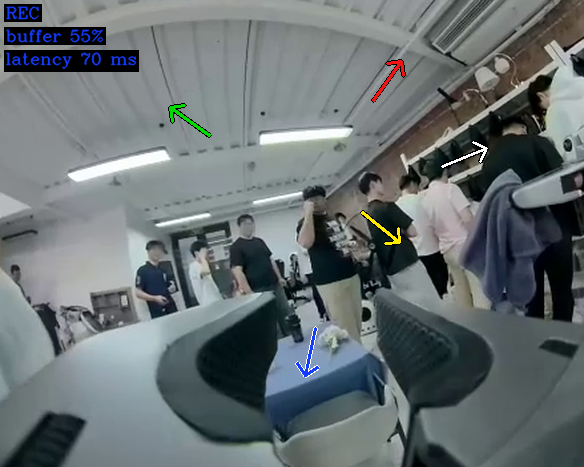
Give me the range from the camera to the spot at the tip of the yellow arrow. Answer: 4.6 ft
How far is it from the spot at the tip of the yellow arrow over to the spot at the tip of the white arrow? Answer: 4.2 ft
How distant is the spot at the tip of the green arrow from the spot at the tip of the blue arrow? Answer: 8.0 ft
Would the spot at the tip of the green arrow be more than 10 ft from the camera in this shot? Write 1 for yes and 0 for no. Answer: 0
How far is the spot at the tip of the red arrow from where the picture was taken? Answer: 4.9 ft
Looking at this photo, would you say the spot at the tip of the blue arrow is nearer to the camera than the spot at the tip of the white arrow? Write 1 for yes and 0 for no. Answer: 1
